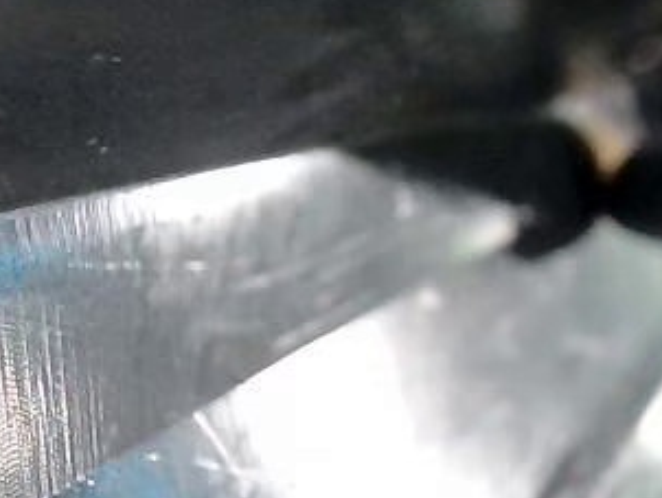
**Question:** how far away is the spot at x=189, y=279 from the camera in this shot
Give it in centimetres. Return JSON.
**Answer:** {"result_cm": 7.4}

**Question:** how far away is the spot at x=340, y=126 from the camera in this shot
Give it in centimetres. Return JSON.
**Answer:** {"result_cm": 8.7}

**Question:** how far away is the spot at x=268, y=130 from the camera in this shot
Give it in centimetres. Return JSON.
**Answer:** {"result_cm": 8.0}

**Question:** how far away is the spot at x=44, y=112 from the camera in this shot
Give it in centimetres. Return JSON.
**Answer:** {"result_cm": 5.9}

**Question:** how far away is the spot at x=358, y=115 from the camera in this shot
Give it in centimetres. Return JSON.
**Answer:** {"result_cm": 8.6}

